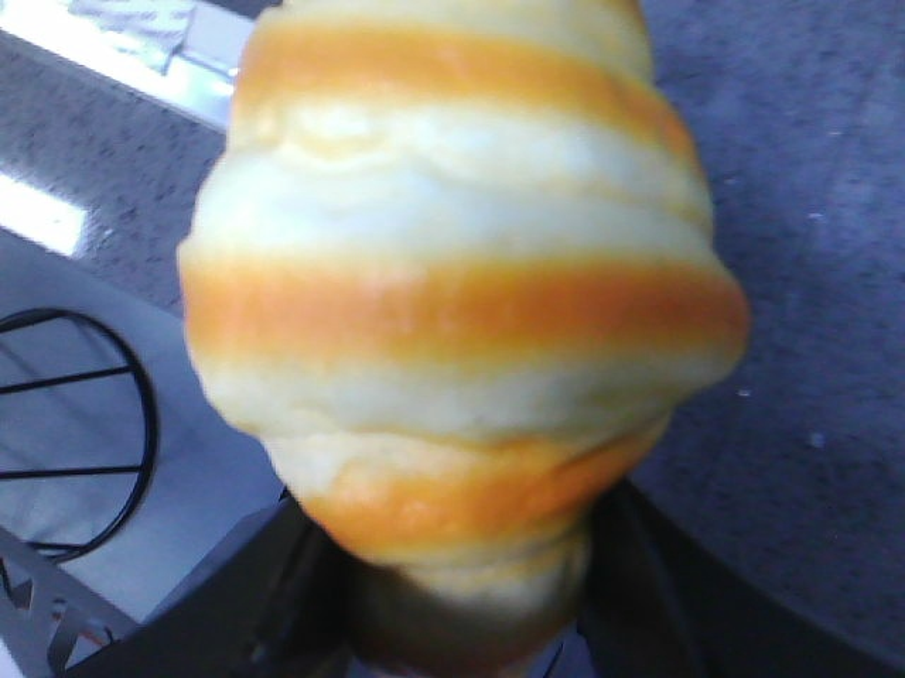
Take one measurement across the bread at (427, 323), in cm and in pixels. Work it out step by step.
Real size ≈ 6.5 cm
Opposite edges: (216, 408), (710, 210)
Size in pixels = sqrt((710 - 216)^2 + (408 - 210)^2) = 532 px
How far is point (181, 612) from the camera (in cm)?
7.3
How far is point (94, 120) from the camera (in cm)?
29.1
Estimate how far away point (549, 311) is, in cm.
7.3
